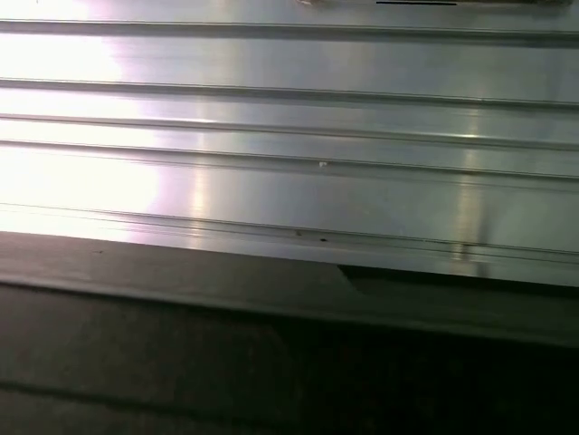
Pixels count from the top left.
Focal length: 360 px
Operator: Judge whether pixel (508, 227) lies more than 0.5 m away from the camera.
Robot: no
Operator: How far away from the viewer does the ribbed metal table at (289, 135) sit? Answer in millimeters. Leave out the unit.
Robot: 208
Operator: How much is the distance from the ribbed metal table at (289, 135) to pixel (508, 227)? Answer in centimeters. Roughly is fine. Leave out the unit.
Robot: 14
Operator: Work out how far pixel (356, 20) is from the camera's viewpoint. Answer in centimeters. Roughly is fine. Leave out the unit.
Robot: 20
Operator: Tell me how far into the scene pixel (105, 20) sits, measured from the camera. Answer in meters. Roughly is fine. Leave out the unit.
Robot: 0.22
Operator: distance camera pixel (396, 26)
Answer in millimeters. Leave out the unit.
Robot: 201
